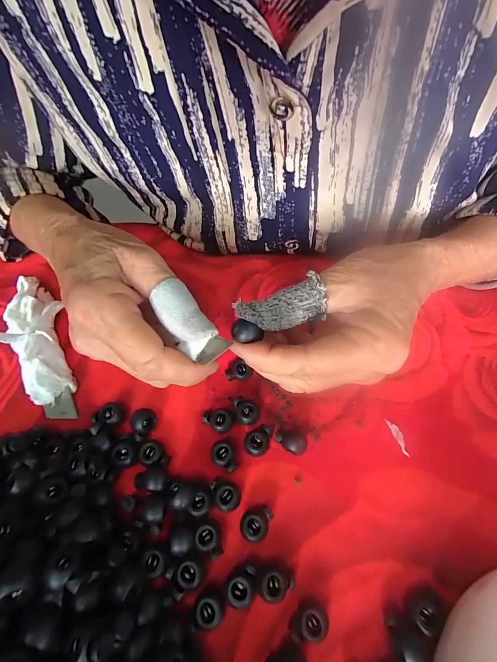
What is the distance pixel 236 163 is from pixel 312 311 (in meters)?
0.112

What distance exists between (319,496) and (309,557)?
31 mm

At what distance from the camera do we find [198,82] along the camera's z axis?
0.531 feet

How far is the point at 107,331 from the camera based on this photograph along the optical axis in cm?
14.4

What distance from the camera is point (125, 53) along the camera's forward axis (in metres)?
0.160

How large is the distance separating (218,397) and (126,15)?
216 millimetres

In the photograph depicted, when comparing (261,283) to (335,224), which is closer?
(335,224)

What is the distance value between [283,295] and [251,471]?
11.1 centimetres

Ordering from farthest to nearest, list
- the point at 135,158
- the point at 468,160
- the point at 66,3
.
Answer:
the point at 135,158 > the point at 468,160 > the point at 66,3

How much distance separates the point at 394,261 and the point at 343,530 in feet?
0.500

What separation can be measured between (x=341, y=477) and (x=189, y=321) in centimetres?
13.0

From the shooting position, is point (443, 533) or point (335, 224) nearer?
point (443, 533)

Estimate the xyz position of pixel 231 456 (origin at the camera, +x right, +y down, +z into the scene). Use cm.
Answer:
(-1.0, 7.6, 18.2)

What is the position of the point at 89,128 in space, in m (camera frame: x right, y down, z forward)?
(-0.105, -0.134, 0.199)

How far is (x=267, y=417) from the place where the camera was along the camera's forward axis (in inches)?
7.87

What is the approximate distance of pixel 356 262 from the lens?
166mm

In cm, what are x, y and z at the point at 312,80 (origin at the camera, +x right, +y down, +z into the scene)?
(3.2, -12.3, 14.8)

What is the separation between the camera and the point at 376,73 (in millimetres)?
149

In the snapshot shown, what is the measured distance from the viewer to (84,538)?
0.143 meters

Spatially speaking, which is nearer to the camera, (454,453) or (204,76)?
(204,76)

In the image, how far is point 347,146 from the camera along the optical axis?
178mm

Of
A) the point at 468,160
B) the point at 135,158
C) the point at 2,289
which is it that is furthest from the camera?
the point at 2,289

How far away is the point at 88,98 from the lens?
0.182 metres
